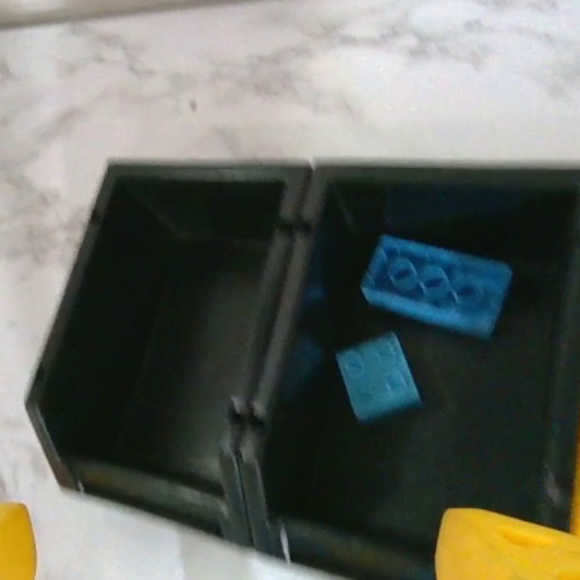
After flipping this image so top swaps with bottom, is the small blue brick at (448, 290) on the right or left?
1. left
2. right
2.
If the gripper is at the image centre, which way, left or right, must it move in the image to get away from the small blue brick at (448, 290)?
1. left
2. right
1.
